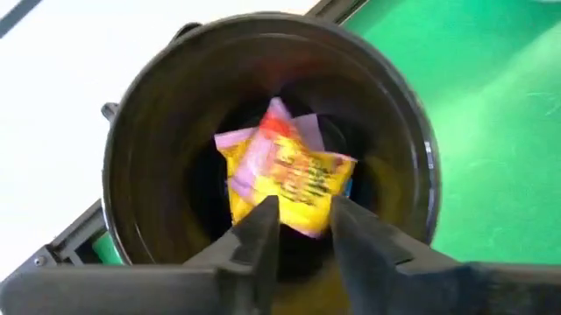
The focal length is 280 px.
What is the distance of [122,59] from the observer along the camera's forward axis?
259mm

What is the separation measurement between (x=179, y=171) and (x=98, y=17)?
201 millimetres

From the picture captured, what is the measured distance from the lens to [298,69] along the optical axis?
158 mm

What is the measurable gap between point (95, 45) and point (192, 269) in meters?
0.306

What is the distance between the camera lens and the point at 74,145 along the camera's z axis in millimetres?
260

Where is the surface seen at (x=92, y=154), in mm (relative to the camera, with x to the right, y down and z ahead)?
(-174, -5, 257)

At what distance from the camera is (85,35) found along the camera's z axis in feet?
0.871

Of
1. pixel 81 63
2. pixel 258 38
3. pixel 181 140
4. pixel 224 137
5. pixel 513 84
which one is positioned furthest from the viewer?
pixel 81 63

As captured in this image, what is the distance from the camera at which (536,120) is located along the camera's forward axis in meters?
0.218

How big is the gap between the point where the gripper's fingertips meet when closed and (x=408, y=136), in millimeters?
56

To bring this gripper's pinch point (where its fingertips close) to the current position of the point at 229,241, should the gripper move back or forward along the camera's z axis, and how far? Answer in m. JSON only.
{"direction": "back", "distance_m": 0.041}

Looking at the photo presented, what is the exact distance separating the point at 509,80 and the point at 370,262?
0.775 ft

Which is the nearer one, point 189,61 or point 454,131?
point 189,61

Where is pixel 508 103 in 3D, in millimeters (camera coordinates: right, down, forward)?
(178, -44, 221)

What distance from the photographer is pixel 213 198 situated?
0.200m

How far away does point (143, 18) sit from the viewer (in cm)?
26.0

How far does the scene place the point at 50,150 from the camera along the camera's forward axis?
10.36 inches

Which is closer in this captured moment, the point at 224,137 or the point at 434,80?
the point at 224,137

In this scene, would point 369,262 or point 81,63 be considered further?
point 81,63

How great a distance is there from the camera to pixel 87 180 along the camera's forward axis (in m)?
0.255

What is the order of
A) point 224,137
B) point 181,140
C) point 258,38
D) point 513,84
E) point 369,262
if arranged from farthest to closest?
point 513,84
point 224,137
point 181,140
point 258,38
point 369,262

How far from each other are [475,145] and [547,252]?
94mm

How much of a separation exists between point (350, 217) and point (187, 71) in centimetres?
11.0

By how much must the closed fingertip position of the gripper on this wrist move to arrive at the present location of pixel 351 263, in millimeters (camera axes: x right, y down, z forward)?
(10, 11, -27)

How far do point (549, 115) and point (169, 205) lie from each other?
0.283 meters

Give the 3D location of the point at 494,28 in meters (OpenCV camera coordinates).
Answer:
(0.171, -0.106, 0.226)

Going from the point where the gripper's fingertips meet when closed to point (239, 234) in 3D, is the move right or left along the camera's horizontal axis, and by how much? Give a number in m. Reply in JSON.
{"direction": "left", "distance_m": 0.021}
